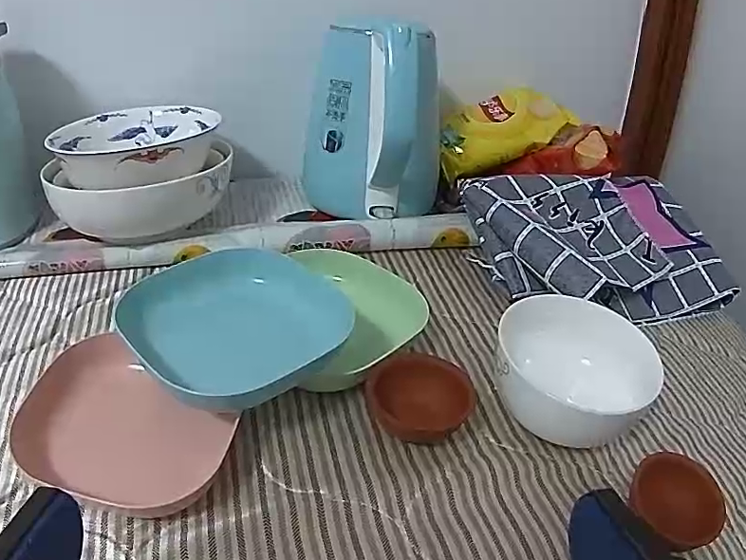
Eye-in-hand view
Left or right: which way does the blue kettle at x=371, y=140 travel to reach the pink plate at x=102, y=431 in this shot?
a. right
b. left
b
Is the blue plate at x=229, y=328 down or up from the pink plate at x=102, y=431, going by the image?
a. down
b. up
b
Which way does the pink plate at x=102, y=431 have to go in the picture to reach the blue kettle? Up or down?
a. up
b. down
a
For the pink plate at x=102, y=431, the stationary target, which direction must the blue plate at x=229, y=328 be moved horizontally in the image?
a. left
b. right
a
Is the 0.06 m opening of the gripper wide enough for the blue kettle?
a. No
b. Yes
a
hey, quick one: if someone slid the blue kettle over to the pink plate at x=102, y=431, would it be getting closer to the camera or farther from it?
a. closer
b. farther
a
